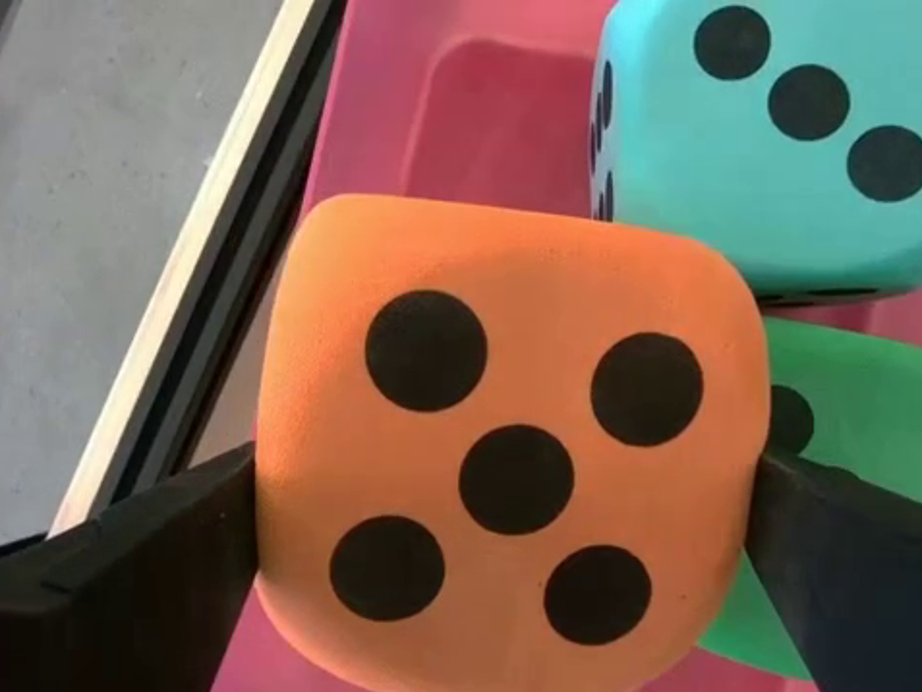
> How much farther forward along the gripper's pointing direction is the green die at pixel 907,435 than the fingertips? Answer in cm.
approx. 1.2 centimetres
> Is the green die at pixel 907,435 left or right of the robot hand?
right
